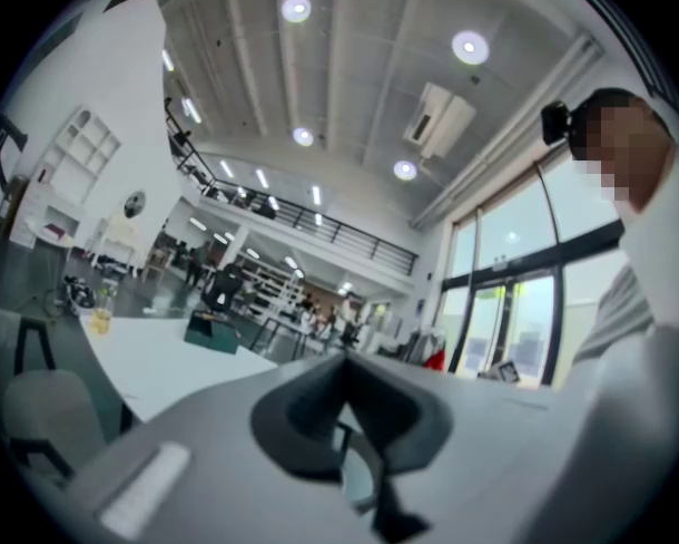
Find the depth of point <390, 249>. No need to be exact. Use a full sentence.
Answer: From the lens, point <390, 249> is about 16 ft away.
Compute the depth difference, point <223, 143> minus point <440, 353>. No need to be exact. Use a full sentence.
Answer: Depth-wise, point <223, 143> exceeds point <440, 353> by 10 ft.
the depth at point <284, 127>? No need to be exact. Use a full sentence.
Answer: The estimated depth of point <284, 127> from the camera is 15 ft.
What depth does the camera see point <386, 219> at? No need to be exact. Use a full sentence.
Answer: In camera coordinates, point <386, 219> has a depth of 16 ft.
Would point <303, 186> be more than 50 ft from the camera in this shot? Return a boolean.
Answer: false
